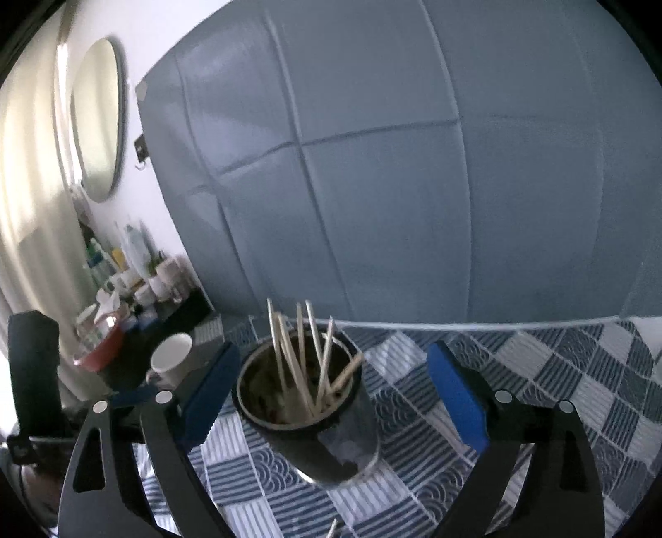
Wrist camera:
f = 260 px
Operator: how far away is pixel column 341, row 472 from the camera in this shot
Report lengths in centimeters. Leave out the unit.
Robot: 20.3
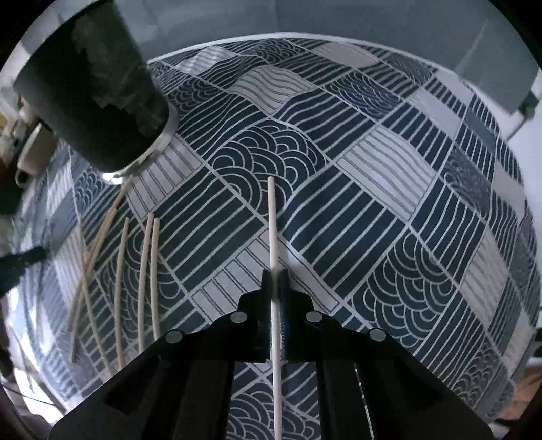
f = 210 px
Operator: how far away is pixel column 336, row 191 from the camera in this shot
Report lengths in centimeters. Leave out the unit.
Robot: 14.7
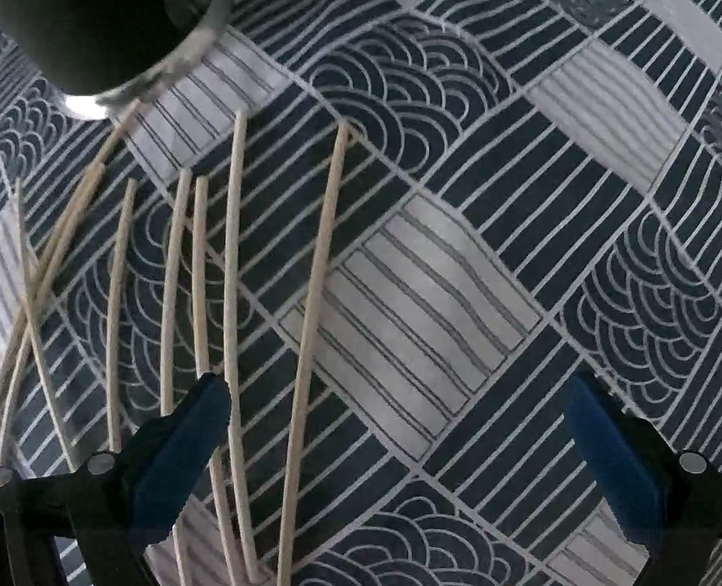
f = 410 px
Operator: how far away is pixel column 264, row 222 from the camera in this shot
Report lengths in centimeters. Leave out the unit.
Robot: 15.6
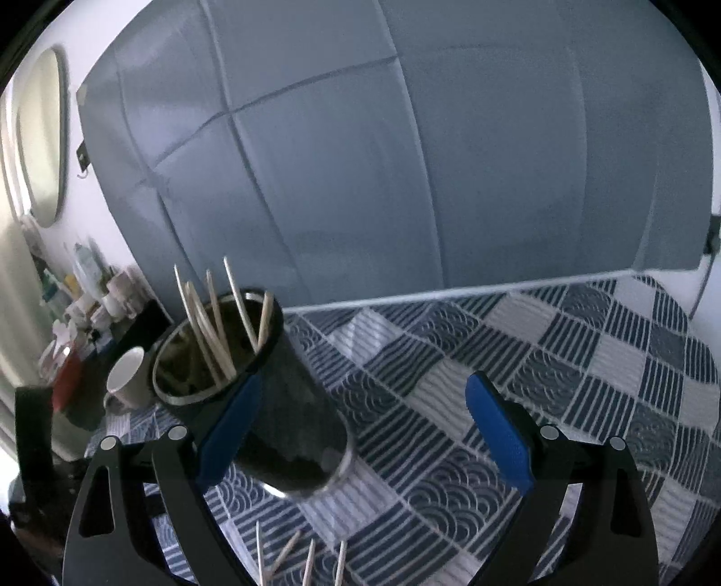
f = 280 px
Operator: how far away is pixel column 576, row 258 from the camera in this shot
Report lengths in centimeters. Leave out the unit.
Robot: 30.6
